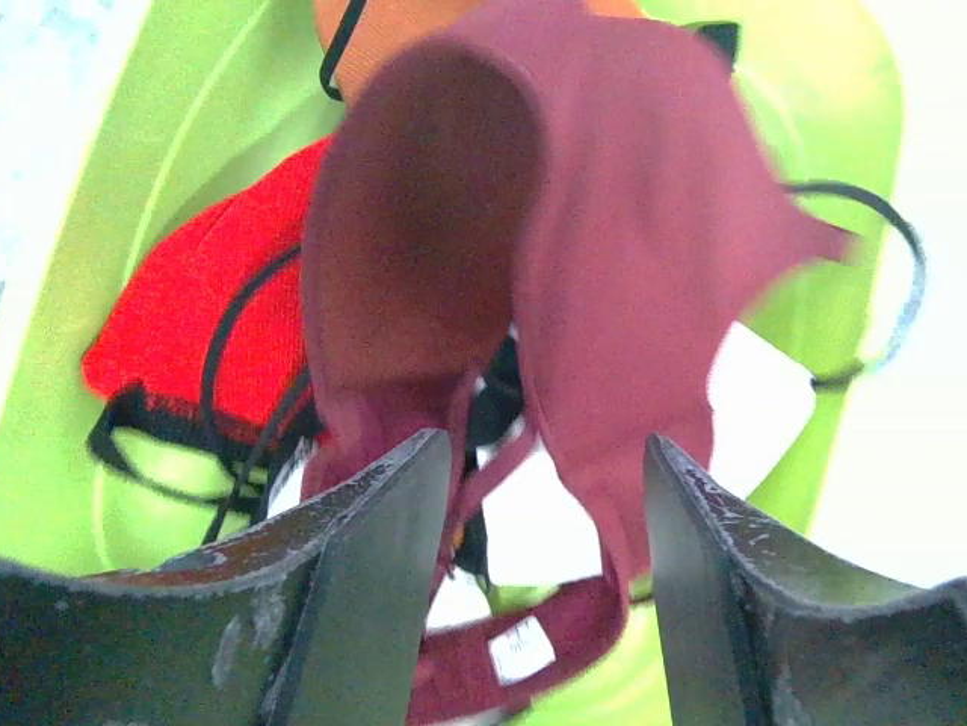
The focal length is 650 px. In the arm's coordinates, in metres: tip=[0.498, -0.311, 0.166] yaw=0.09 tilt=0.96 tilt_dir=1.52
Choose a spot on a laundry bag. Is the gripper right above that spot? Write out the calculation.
Laundry bag: at (219, 106)
Going straight down, the gripper lands at: (511, 431)
Error right in the picture ≈ -0.109 m
Error up in the picture ≈ 0.119 m
Picture right, in the arm's axes = (cos(yaw), sin(yaw)) = (cos(0.09), sin(0.09)) = (0.996, 0.090)
Picture up, in the arm's axes = (-sin(yaw), cos(yaw)) = (-0.090, 0.996)
Move = error right · picture right + error up · picture up = -0.109 · (0.996, 0.090) + 0.119 · (-0.090, 0.996) = (-0.119, 0.109) m
New position = tip + move = (0.498, -0.311) + (-0.119, 0.109) = (0.379, -0.202) m
Length of the move = √((-0.119)² + 0.109²) = 0.161 m
Lined up (within 0.02 m)? 0.161 ≥ 0.02, so no
